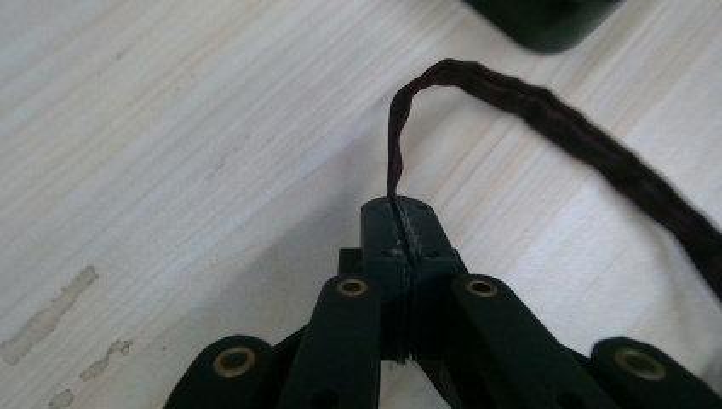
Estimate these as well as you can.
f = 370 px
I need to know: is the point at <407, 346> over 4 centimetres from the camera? yes
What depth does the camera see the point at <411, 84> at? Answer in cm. around 13.4 centimetres
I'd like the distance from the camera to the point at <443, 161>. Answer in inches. around 5.2 inches
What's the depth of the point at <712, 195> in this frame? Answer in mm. around 133 millimetres
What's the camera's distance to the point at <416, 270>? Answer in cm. around 7.9 centimetres
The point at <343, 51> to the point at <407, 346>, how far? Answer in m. around 0.106 metres
